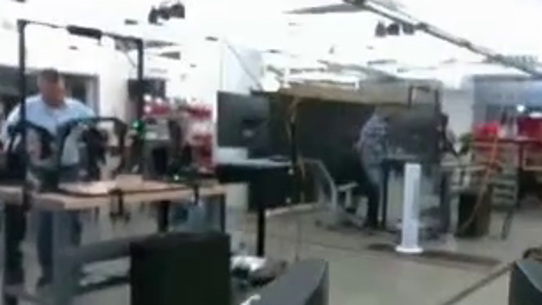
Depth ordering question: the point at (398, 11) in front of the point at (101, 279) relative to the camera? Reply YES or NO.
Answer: NO
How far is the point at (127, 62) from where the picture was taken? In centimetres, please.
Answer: 559 centimeters
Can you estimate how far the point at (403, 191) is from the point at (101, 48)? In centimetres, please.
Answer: 329 centimeters
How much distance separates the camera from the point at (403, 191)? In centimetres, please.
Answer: 613 centimeters
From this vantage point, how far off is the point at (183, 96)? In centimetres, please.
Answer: 582 centimeters
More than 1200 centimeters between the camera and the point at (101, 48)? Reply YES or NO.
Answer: NO
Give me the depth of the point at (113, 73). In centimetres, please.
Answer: 555 centimeters
